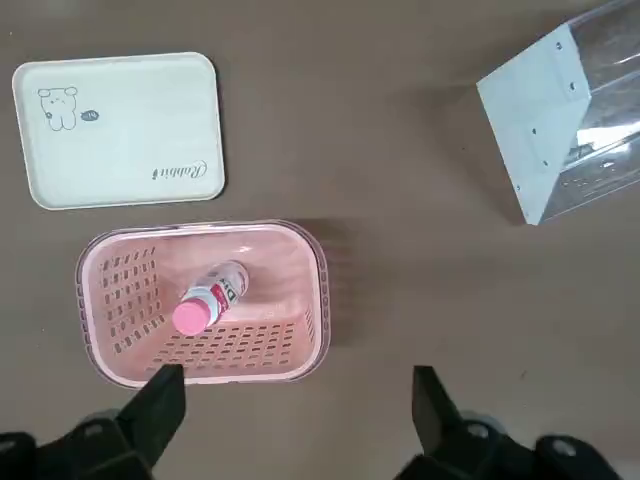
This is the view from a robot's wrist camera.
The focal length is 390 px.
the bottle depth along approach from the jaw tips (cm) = 32
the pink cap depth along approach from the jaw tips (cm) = 27
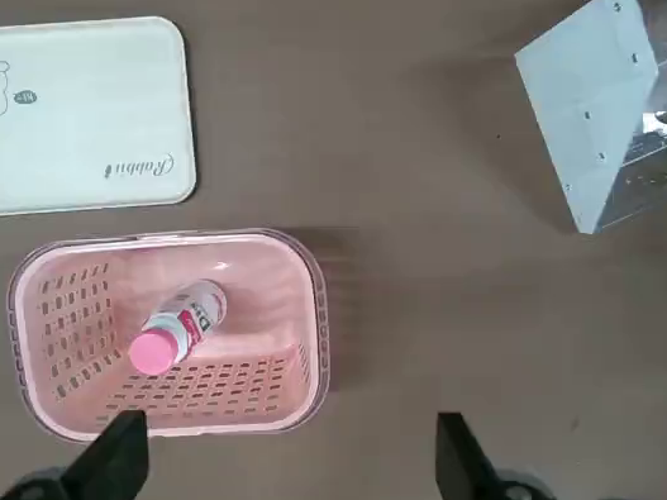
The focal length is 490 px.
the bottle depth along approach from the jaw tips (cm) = 34
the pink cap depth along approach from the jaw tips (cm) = 27
